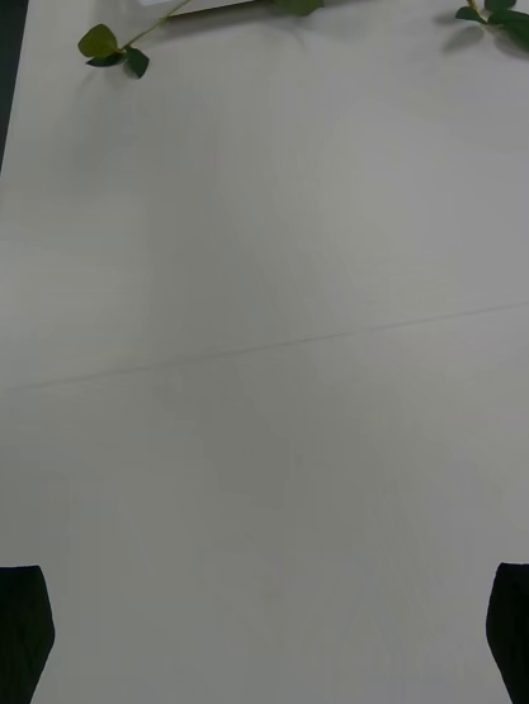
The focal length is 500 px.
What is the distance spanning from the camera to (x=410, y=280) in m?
0.455

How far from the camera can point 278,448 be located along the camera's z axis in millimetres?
407

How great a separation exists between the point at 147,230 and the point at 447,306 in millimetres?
307

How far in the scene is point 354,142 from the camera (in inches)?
21.00

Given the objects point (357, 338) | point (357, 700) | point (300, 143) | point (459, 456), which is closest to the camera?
point (357, 700)

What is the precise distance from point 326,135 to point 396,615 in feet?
1.526

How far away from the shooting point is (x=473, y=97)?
53.9 cm

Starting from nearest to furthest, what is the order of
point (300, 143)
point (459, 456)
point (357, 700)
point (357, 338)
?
point (357, 700) < point (459, 456) < point (357, 338) < point (300, 143)

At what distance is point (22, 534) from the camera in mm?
405

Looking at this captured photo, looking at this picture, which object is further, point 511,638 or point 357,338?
point 357,338

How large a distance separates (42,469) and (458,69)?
60.9 centimetres

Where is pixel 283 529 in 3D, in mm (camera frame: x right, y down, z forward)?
(14, 134, 381)

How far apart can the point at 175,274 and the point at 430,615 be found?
35.7cm

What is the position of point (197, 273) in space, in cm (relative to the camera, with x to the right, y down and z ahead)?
(-6.6, -7.8, 48.8)

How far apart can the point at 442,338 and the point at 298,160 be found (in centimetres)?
25.0

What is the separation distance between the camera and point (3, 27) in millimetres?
2071

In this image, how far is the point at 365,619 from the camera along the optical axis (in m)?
0.351

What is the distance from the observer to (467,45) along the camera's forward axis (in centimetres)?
57.5

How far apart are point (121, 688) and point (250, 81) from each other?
62.2cm

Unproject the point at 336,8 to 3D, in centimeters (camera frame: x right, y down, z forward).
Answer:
(9.5, -45.2, 63.5)

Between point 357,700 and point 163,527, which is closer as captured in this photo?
point 357,700

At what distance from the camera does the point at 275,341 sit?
0.446 m

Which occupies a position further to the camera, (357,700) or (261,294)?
(261,294)
